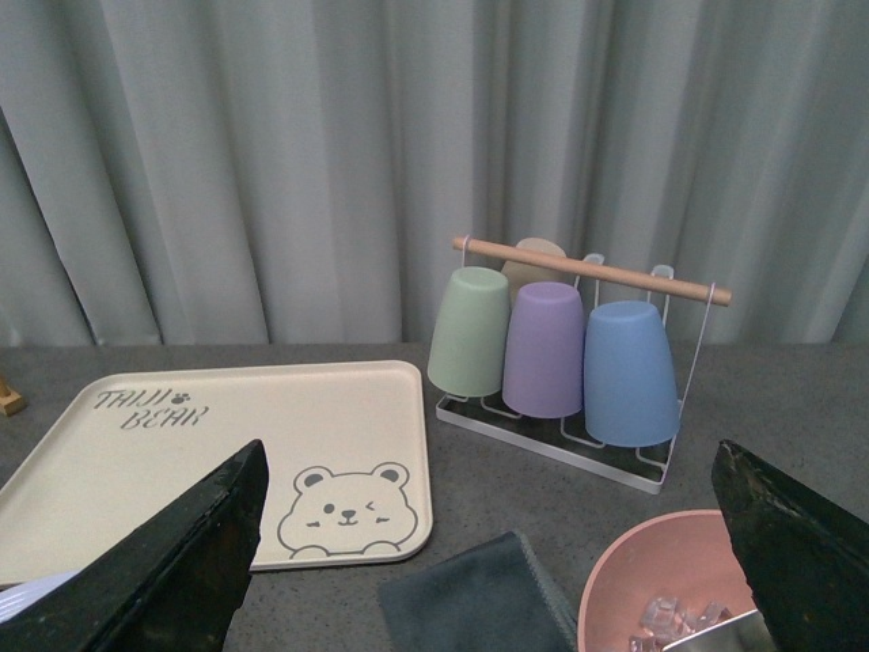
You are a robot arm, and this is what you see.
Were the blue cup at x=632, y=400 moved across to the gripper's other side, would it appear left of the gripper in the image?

Yes.

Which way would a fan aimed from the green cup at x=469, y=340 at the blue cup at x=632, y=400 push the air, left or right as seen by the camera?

Right.

